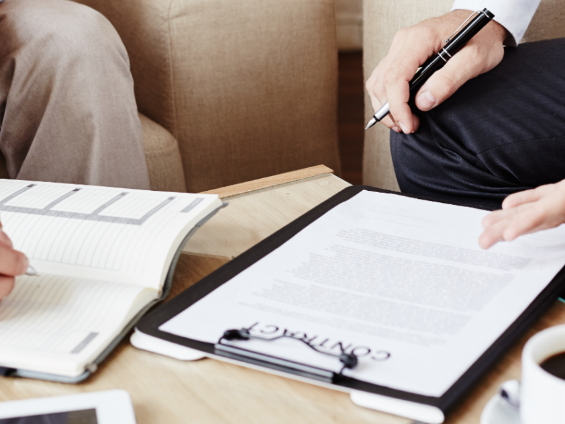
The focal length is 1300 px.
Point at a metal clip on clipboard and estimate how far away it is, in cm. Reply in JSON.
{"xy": [281, 361], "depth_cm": 89.8}
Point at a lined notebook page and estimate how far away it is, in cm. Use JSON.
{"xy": [94, 224], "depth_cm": 103.4}
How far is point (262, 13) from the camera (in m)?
1.50
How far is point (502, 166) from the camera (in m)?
1.20
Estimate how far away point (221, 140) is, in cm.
152.5
